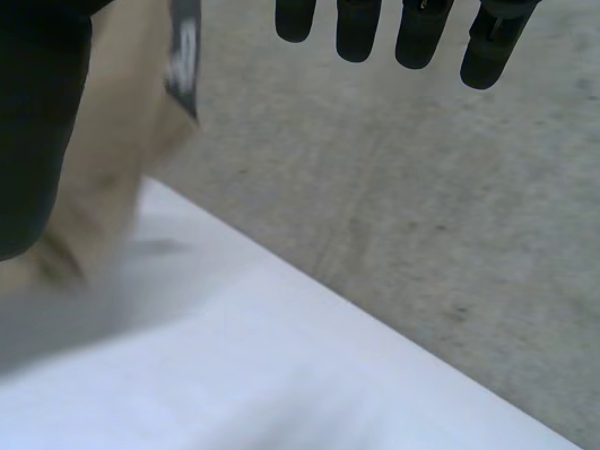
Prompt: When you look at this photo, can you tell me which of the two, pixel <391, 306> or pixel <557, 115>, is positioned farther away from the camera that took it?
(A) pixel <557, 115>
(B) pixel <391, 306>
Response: B

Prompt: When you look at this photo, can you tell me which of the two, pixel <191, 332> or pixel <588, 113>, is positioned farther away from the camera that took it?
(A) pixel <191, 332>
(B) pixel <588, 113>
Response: B

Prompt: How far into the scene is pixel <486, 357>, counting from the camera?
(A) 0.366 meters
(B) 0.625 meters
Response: B

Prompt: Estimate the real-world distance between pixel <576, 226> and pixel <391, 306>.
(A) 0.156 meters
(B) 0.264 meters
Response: B

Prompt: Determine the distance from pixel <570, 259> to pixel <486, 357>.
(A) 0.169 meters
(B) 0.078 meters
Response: A

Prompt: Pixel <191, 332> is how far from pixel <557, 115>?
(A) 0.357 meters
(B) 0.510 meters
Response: B

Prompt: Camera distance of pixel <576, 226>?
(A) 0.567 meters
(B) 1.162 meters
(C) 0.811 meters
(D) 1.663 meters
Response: A

